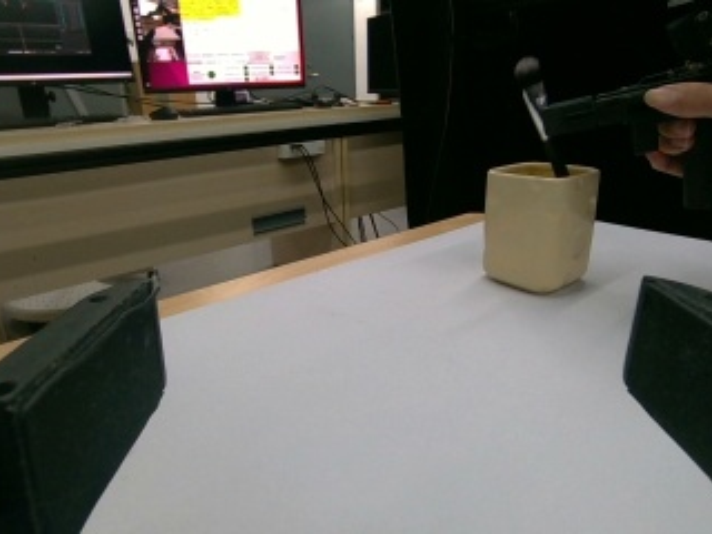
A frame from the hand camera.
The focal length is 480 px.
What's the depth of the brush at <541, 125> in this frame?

0.423 metres

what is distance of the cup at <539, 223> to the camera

0.432 metres

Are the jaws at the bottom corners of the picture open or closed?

Wide open

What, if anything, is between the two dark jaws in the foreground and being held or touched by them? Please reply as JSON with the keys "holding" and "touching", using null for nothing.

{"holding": null, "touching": null}

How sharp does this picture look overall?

Slightly soft and grainy

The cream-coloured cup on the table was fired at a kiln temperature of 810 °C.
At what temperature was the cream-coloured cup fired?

The cream-coloured cup was fired at 810 °C.

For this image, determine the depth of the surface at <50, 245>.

1.269 metres

